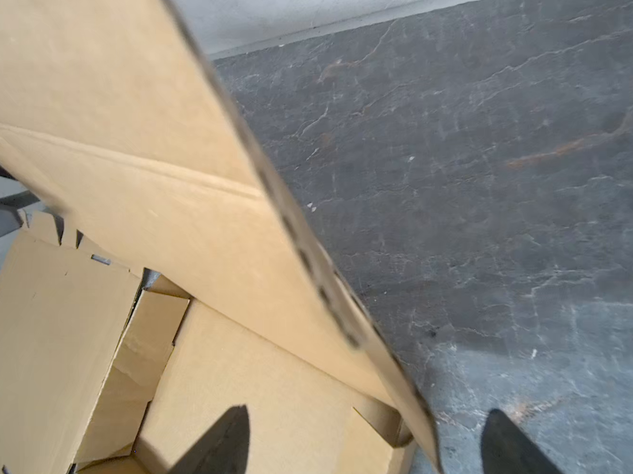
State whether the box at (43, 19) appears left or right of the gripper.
Left, I think.

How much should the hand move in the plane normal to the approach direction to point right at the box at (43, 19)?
Move the gripper 5.9 cm left and 9.5 cm up.

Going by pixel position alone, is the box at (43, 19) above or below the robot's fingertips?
The box at (43, 19) appears above the robot's fingertips in the photo.

